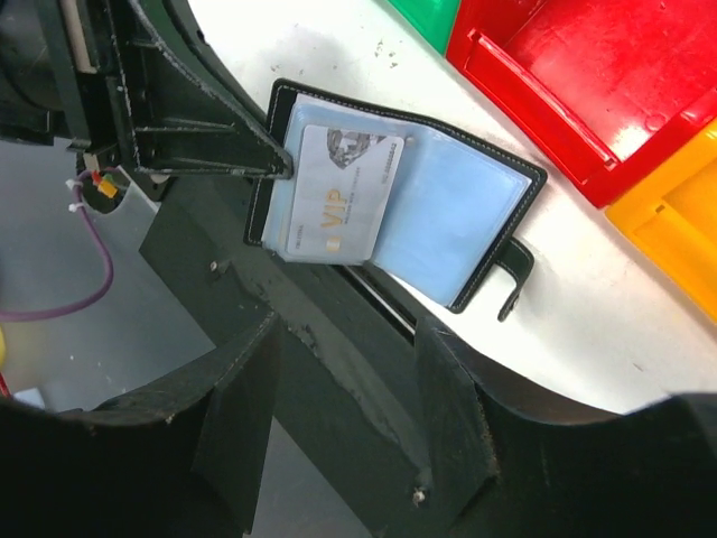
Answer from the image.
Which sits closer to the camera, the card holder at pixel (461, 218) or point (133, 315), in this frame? The card holder at pixel (461, 218).
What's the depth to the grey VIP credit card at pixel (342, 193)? 10.0 in.
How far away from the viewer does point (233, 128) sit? 9.0 in.
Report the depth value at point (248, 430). 4.0 in.
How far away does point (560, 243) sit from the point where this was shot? 10.1 in.
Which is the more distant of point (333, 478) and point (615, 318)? Point (333, 478).
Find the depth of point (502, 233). 10.1 in.
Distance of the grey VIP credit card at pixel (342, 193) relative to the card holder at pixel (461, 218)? 2.8 in.
